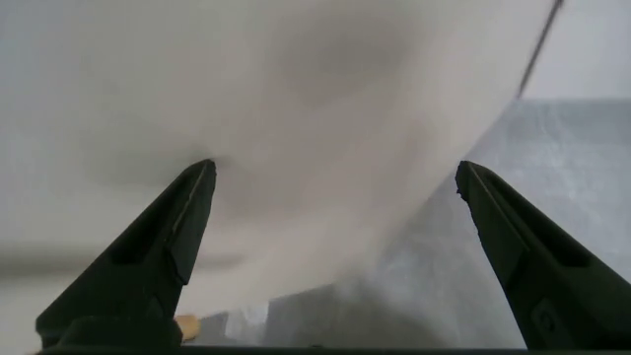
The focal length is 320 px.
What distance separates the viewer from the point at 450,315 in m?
0.57

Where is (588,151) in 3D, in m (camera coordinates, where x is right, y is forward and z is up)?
(0.460, 0.534, 0.041)

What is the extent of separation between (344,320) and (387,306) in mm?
97

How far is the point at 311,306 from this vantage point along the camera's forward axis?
0.69m

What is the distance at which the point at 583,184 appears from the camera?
52.7 centimetres

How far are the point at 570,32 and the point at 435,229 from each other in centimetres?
37.8

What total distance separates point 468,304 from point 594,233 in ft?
0.74

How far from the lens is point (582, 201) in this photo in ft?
1.72

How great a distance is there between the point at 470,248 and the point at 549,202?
5.88 inches

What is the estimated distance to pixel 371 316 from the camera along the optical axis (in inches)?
24.85

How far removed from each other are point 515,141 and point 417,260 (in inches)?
11.06

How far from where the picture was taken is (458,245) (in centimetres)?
58.7

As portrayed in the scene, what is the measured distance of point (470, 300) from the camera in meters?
0.56

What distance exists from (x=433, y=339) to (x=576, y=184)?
360 mm

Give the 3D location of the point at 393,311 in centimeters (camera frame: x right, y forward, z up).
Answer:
(15.3, 61.4, -25.9)

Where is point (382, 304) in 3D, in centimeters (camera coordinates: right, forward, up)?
(13.3, 62.5, -25.0)

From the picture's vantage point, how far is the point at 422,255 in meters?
0.61

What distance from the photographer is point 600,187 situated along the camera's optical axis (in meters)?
0.52
